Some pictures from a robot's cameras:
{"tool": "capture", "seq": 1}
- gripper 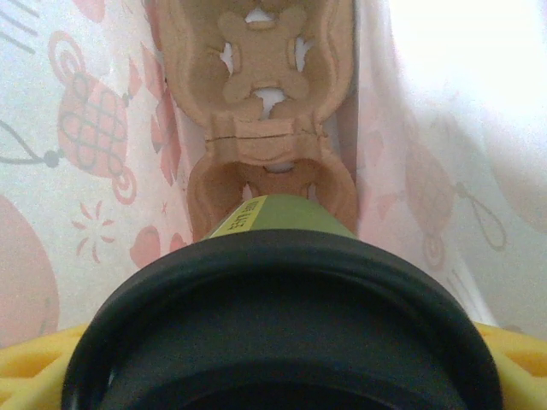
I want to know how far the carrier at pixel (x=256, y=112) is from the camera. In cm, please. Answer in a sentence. The distance from the camera to the carrier at pixel (x=256, y=112) comes out to 20.5 centimeters.
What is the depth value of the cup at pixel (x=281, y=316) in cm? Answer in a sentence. The cup at pixel (x=281, y=316) sits 5.3 centimeters from the camera.
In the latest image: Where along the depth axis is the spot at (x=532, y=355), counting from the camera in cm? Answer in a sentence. In camera coordinates, the spot at (x=532, y=355) has a depth of 6.8 centimeters.
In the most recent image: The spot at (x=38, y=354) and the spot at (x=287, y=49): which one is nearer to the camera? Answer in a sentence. Between the spot at (x=287, y=49) and the spot at (x=38, y=354), the nearer to the camera turns out to be the spot at (x=38, y=354).
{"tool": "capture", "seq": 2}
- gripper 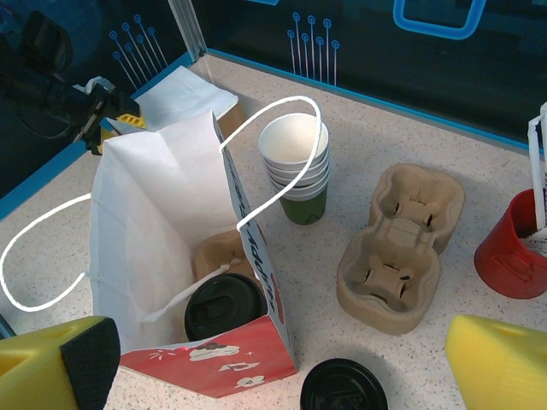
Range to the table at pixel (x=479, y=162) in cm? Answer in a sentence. Along the camera's viewing axis, the table at pixel (x=479, y=162) is 55.8 centimeters out.
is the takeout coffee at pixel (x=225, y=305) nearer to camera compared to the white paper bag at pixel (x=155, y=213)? Yes
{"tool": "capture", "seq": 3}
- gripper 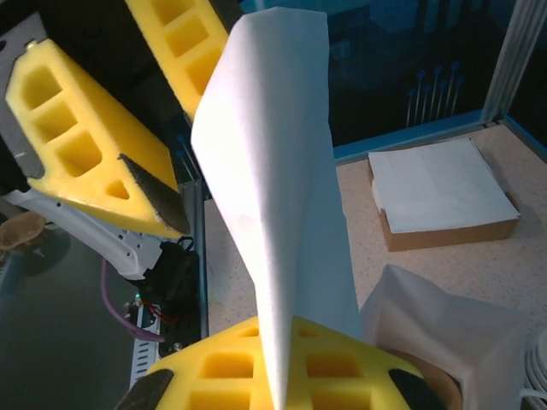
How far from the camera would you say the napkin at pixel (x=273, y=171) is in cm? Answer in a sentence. The estimated depth of the napkin at pixel (x=273, y=171) from the camera is 6.5 centimeters.
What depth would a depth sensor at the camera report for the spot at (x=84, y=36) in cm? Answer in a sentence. In this image, the depth of the spot at (x=84, y=36) is roughly 11.3 centimeters.
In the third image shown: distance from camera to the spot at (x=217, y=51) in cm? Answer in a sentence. From the look of it, the spot at (x=217, y=51) is 8.8 centimeters from the camera.
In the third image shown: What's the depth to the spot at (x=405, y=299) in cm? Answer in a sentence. In camera coordinates, the spot at (x=405, y=299) has a depth of 31.8 centimeters.
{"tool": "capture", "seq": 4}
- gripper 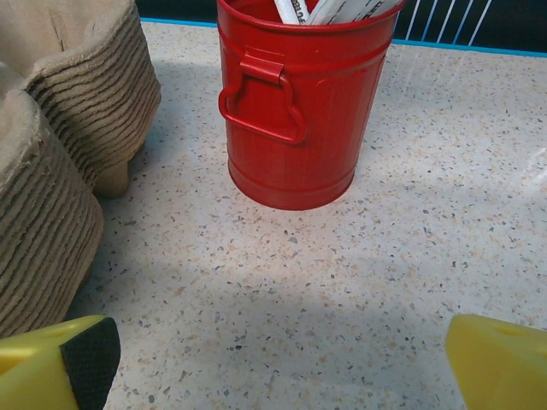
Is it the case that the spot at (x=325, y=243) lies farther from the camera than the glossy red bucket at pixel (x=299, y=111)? Yes
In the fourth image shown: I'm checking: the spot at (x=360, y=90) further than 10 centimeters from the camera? Yes
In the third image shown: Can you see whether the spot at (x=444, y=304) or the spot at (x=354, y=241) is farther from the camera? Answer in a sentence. Checking the spot at (x=444, y=304) against the spot at (x=354, y=241), the farther from the camera turns out to be the spot at (x=354, y=241).
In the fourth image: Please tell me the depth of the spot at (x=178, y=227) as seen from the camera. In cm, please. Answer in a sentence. The spot at (x=178, y=227) appears at a camera distance of 20.6 centimeters.
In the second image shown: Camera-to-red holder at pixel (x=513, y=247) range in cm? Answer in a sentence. The image puts the red holder at pixel (x=513, y=247) at a depth of 36.6 centimeters.
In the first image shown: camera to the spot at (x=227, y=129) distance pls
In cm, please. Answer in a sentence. The camera sees the spot at (x=227, y=129) at a depth of 19.4 centimeters.
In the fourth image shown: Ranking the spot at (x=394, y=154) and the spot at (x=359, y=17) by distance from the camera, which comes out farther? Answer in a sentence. Between the spot at (x=394, y=154) and the spot at (x=359, y=17), the object deeper in the scene is the spot at (x=394, y=154).
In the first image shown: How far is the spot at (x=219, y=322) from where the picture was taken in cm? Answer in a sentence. The depth of the spot at (x=219, y=322) is 5.4 centimeters.
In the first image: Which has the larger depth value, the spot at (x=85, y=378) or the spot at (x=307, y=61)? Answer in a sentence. Between the spot at (x=307, y=61) and the spot at (x=85, y=378), the one that lies farther from the camera is the spot at (x=307, y=61).
